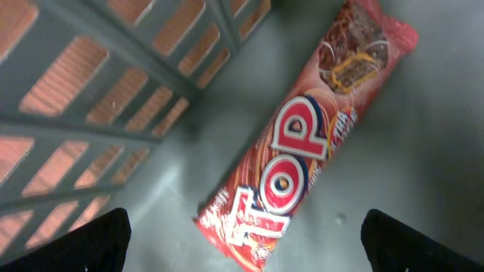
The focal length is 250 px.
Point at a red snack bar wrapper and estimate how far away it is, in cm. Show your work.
Location: (244, 218)
Edge pixels: (223, 251), (385, 15)
Apparent size = sqrt((385 - 223)**2 + (251 - 15)**2) = 286 px
True size ~ 17.1 cm
Distance from the camera = focal length * true size / apparent size = 250 * 17.1 / 286 = 14.9 cm
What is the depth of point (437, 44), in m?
0.148
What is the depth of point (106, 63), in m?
0.074
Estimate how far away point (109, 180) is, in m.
0.129
